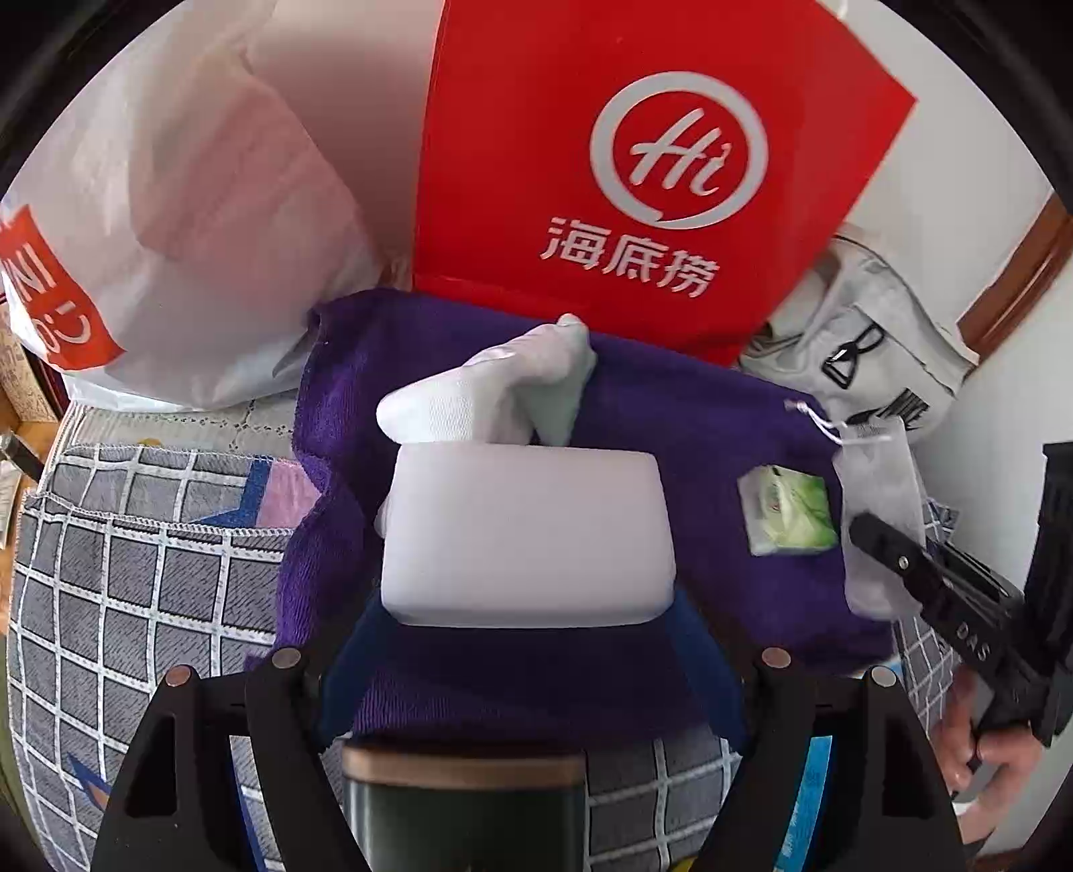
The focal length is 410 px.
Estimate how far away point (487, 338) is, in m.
0.219
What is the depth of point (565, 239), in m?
0.184
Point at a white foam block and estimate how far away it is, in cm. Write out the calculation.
Position in the image: (497, 534)
Endpoints: (385, 531), (672, 544)
Span in the image = √((672 - 385)² + (544 - 531)²) = 287 px
Real span ≈ 7.8 cm
Distance = focal length · real span / span in the image = 410 · 7.8 / 287 = 11.1 cm
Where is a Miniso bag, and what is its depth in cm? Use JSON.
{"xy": [870, 352], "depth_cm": 23.8}
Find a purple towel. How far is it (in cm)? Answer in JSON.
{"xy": [575, 688], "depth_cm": 16.5}
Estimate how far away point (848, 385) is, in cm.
25.8
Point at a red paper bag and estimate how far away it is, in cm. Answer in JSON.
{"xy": [646, 171], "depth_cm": 14.6}
